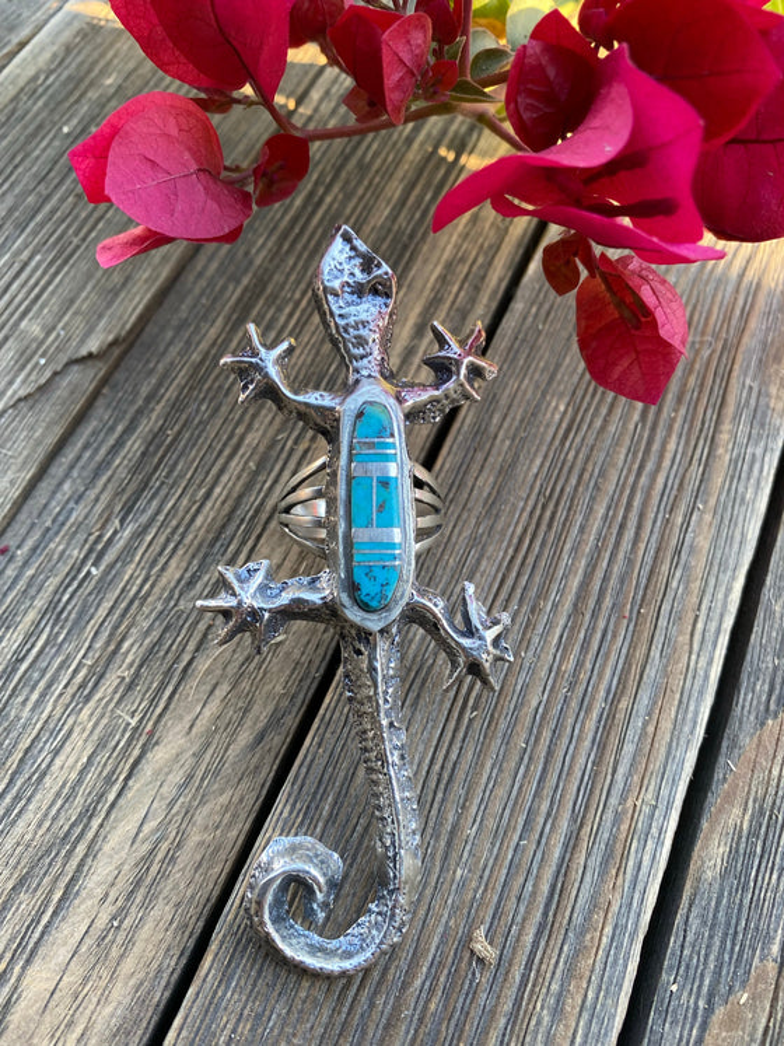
- the red bougainvillea flower at (605, 168) depth: 18.8 centimeters
- range to the turquoise stone at (375, 508): 20.9 centimeters
- true distance the turquoise stone at (375, 508) to the red bougainvillea flower at (605, 168): 5.9 centimeters
- viewer distance to the spot at pixel (53, 567): 23.8 centimeters
